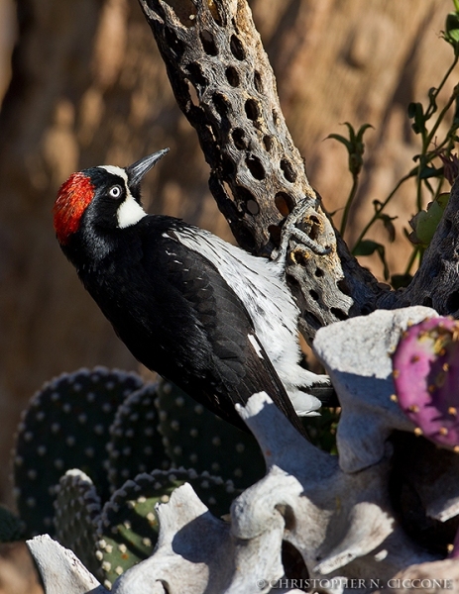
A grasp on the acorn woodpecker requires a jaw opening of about 71 mm.
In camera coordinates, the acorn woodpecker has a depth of 529 mm.
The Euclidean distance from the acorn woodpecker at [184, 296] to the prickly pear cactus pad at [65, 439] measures 125 mm.
